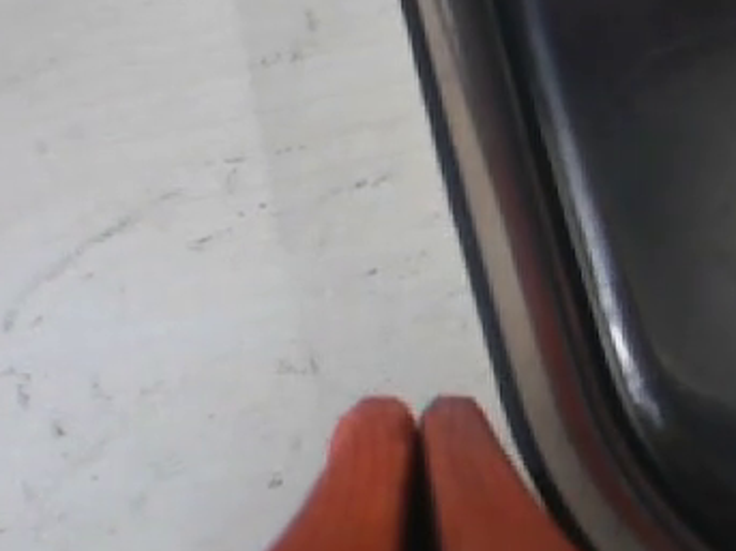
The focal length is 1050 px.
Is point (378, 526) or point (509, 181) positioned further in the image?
point (509, 181)

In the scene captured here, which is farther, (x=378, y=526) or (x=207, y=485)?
(x=207, y=485)

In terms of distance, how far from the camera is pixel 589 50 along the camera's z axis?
17.8cm

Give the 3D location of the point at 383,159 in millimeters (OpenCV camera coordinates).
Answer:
(3, -20, 184)

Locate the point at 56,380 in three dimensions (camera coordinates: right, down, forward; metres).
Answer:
(-0.054, 0.018, 0.187)

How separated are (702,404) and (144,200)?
101 mm

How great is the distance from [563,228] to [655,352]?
25 mm

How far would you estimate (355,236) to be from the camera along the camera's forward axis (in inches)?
7.20

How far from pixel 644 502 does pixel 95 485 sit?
0.091 meters

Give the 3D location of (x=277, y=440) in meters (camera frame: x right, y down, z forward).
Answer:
(-0.015, 0.028, 0.182)

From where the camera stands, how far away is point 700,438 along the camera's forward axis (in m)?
0.172

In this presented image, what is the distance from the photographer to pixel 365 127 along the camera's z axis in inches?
7.26

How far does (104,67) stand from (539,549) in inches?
5.31

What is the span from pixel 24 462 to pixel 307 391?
50 millimetres

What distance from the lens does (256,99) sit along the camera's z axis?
7.35 inches

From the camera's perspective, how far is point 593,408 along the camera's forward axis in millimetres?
171

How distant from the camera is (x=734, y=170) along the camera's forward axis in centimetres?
17.4

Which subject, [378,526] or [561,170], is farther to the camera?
[561,170]

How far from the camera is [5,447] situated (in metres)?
0.187

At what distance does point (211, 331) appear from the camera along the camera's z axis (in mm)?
185

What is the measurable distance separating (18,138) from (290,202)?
0.167 feet
